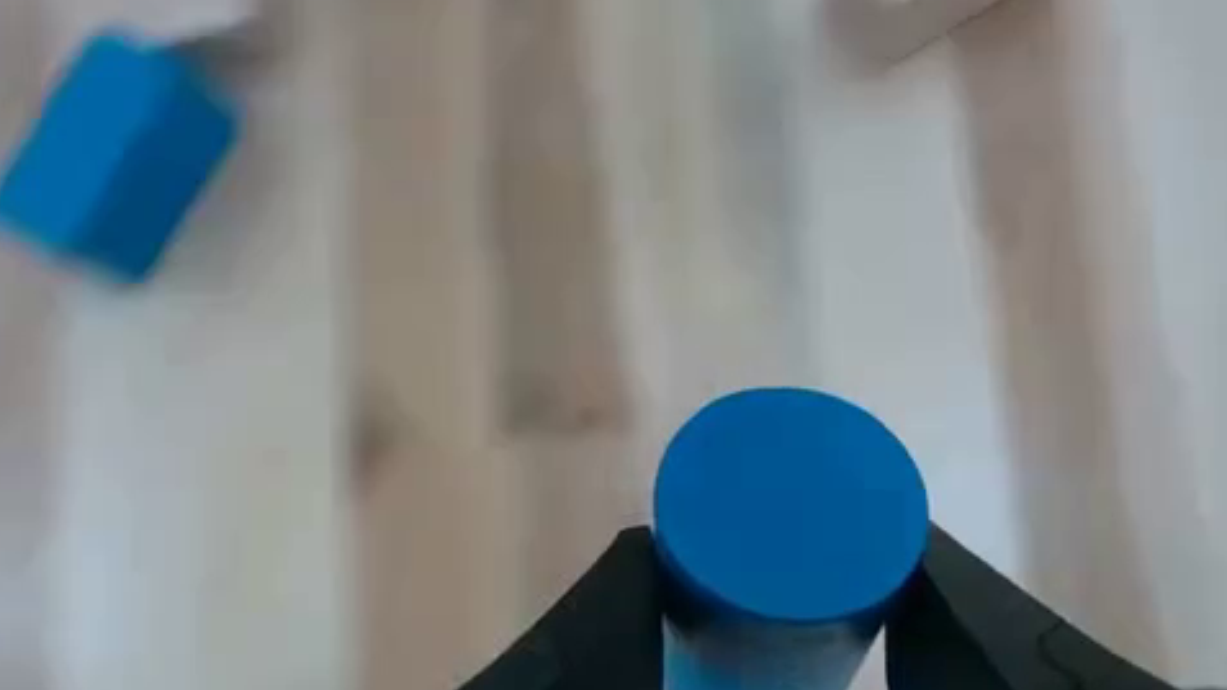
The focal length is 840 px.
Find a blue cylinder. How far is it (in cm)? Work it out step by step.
Pixel: (793, 559)
Opposite edges: (667, 575), (911, 575)
Apparent size = 911 − 667 = 244 px
Real size ≈ 2.4 cm
Distance from the camera = focal length × real size ÷ apparent size = 840 × 2.4 ÷ 244 = 8.3 cm
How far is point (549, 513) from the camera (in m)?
0.224
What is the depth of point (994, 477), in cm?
21.1
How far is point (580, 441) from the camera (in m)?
0.226
